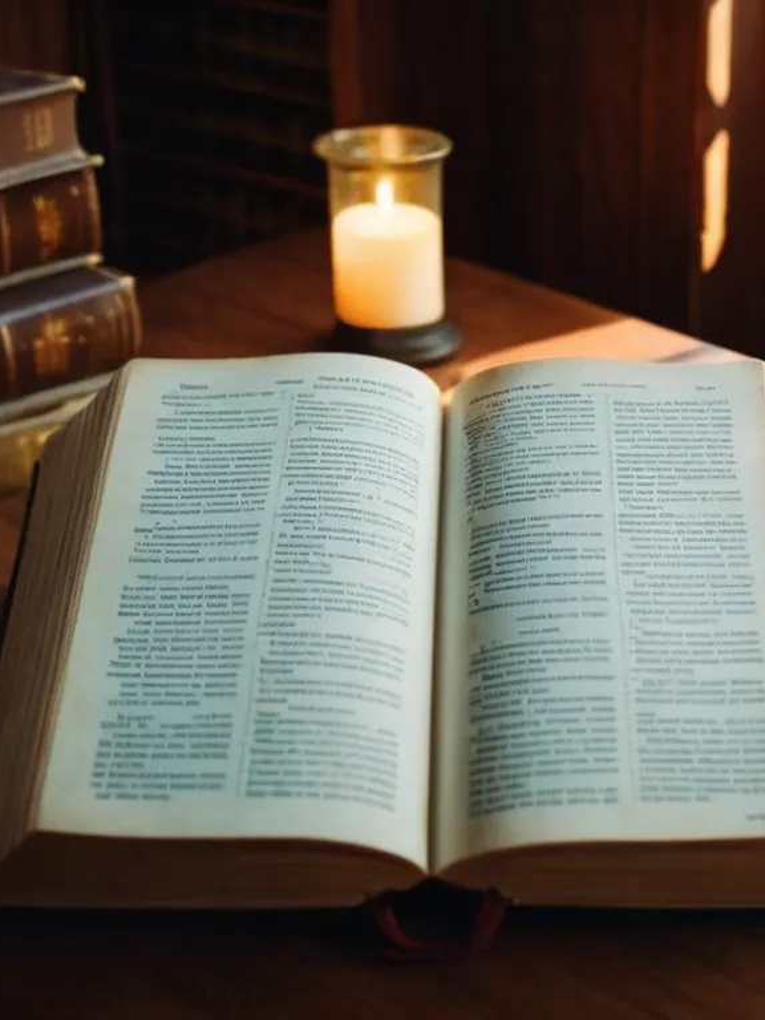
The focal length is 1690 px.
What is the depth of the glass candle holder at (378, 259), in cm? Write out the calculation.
Endpoints: (384, 124), (395, 360)
Physical size ~ 18.8 cm
Size in pixels = sqrt((395 - 384)**2 + (360 - 124)**2) = 236 px
Depth = focal length * physical size / size in pixels = 1690 * 18.8 / 236 = 134.6 cm
